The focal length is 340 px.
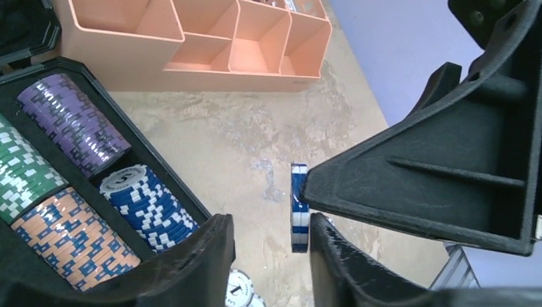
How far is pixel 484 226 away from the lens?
12.7cm

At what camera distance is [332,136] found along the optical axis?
536 millimetres

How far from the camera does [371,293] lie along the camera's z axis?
2.64 inches

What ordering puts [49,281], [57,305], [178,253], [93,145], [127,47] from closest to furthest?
1. [57,305]
2. [178,253]
3. [49,281]
4. [93,145]
5. [127,47]

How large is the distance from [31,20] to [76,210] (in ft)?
0.47

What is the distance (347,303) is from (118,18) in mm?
346

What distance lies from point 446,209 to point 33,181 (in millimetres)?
223

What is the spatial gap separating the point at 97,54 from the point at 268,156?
0.22 meters

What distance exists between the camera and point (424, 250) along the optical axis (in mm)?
584

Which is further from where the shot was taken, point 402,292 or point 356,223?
point 356,223

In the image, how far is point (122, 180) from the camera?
0.26 metres

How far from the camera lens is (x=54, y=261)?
20.8cm

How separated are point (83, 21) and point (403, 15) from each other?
52.8cm

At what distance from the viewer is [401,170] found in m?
0.13

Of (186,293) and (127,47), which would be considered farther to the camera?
(127,47)

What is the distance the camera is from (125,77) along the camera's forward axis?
0.32 m

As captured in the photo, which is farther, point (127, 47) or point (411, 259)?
point (411, 259)

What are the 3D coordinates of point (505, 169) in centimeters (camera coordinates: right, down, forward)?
(9.1, 0.6, 12.8)

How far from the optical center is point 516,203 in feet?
0.39

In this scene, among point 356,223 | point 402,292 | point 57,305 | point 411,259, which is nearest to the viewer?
point 57,305

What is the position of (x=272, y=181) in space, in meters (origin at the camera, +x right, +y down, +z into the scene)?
(0.002, 0.035, 0.421)

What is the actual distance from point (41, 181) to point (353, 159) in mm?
187

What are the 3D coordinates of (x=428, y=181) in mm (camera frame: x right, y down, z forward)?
(62, 11, 130)
